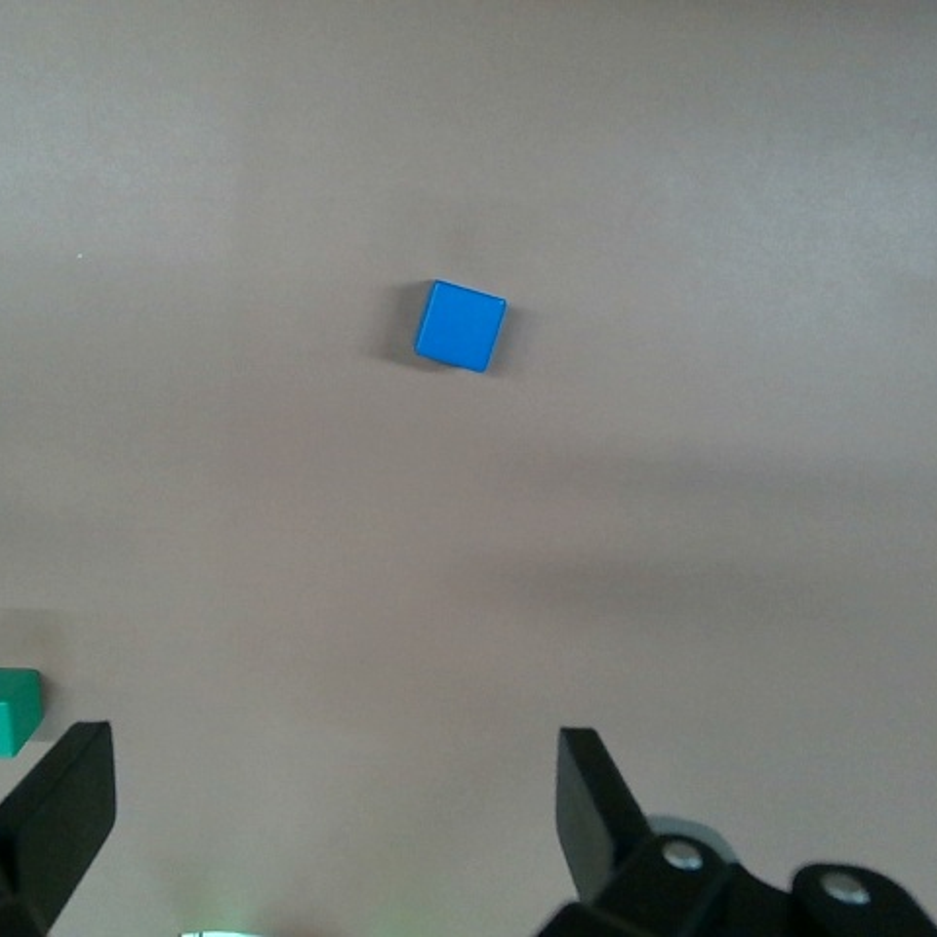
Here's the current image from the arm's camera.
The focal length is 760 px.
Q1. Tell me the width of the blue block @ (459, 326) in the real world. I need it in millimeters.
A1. Probably around 51 mm.

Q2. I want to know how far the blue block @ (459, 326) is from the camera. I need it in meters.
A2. 0.495 m or so.

